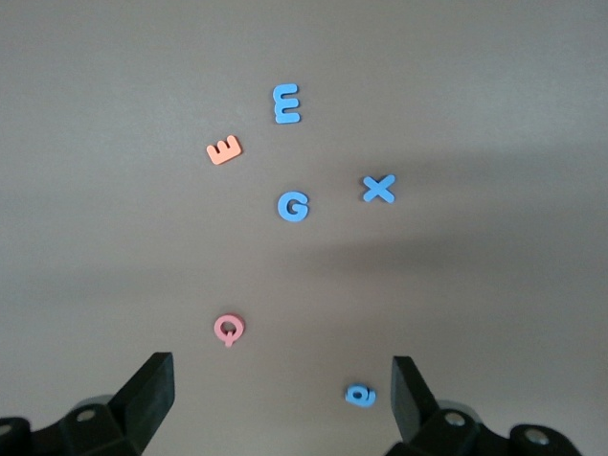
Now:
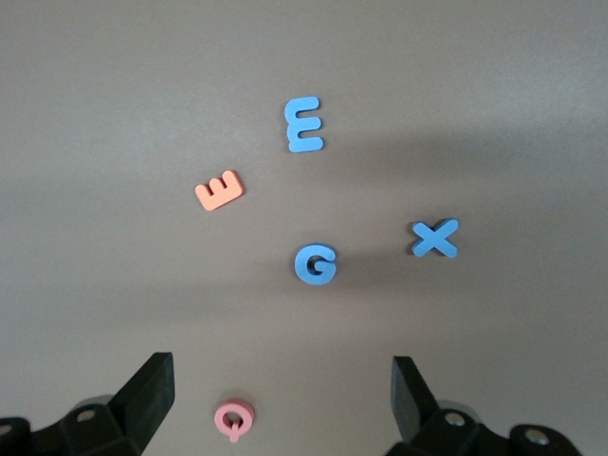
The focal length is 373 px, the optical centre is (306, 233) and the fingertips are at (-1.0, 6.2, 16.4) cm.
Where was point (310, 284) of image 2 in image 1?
[289, 221]
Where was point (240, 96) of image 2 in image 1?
[241, 81]
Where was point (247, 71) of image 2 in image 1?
[247, 64]
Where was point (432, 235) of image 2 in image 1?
[376, 186]
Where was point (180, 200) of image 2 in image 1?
[194, 157]
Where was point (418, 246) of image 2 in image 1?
[367, 194]
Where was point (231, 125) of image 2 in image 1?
[234, 103]
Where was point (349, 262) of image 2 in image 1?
[317, 205]
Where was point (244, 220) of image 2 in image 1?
[241, 173]
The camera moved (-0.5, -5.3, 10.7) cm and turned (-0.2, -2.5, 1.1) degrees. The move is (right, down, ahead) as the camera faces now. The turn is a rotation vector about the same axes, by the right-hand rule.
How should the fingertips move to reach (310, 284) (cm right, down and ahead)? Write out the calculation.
Match in image 1: (289, 221)
Lens distortion: small
Corrected for the turn = (289, 221) rotated by (0.2, 2.5, -1.1) degrees = (305, 220)
Shift in y = 220 - 284 = -64 px
Pixels from centre = 220 - 233 = -13 px
Depth = (focal length × move down - pixels from centre × move ahead) / shift = (373 × (-5.3) - (-13) × 10.7) / (-64) = (-1976.9 - (-139.1)) / (-64) = -1837.8 / (-64) = 28.7 cm
Right of the camera = (x - centre x) × depth / focal length = (310 - 306) × 28.7 / 373 = 0.3 cm
Down from the camera = (y - centre y) × depth / focal length = (284 - 233) × 28.7 / 373 = 3.9 cm
Offset = (right, down, depth) - fingertips = (0.3, 3.9, 28.7) - (-1.0, 6.2, 16.4) = (1.3, -2.3, 12.3) cm
Is that point where the fingertips would close? no
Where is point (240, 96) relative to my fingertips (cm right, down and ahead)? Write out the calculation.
Match in image 1: (241, 81)
Lens distortion: small, but the shift is too small to rely on once the turn is undone
Estimated depth ≈ 26.4 cm
Right of the camera = (x - centre x) × depth / focal length = (240 - 306) × 26.4 / 373 = -4.7 cm
Down from the camera = (y - centre y) × depth / focal length = (96 - 233) × 26.4 / 373 = -9.7 cm
Offset = (right, down, depth) - fingertips = (-4.7, -9.7, 26.4) - (-1.0, 6.2, 16.4) = (-3.7, -15.9, 10.0) cm
Is that point where the fingertips would close? no
